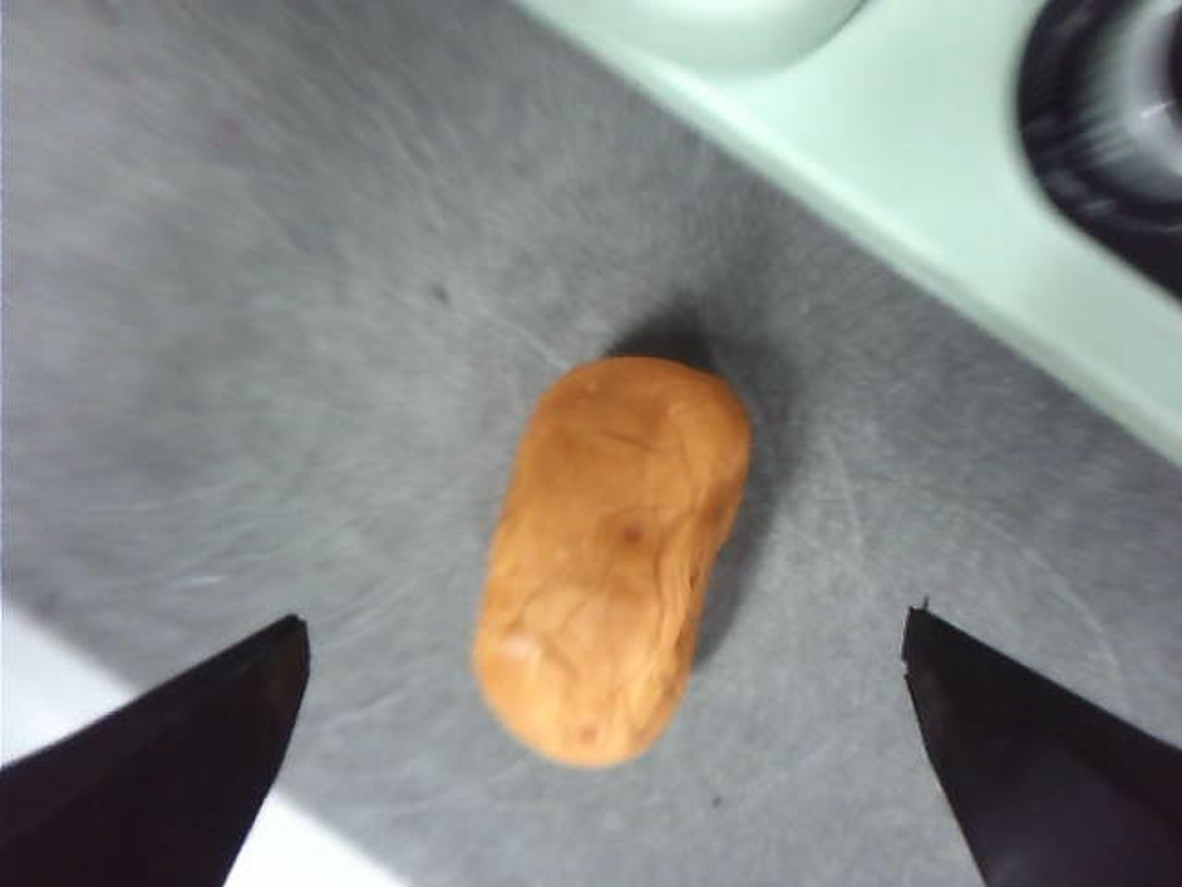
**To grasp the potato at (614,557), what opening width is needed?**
I'd put it at 45 mm.

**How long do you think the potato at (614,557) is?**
around 86 mm

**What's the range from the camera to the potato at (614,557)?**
It's 163 mm away.

